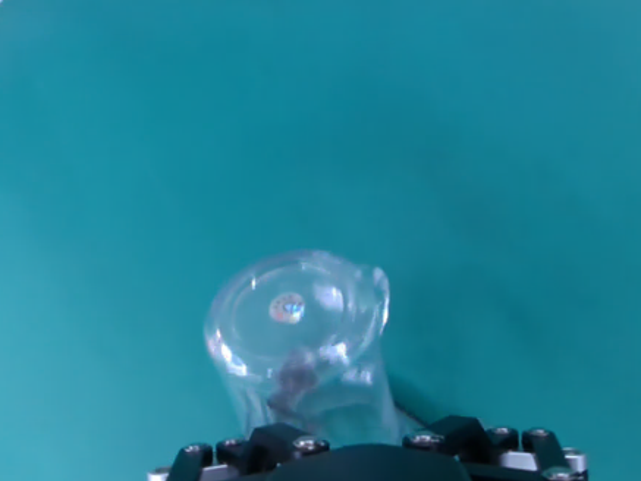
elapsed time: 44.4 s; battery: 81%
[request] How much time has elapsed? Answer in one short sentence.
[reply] The elapsed time is 44.4 s.
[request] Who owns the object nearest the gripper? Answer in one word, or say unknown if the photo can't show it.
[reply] Unknown
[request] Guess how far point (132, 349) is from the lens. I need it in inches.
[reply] 17.5
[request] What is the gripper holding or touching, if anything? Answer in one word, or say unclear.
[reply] Unclear
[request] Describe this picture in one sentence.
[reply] A clear, see-through container with a round end is near black gripper parts, in front of a plain teal surface.
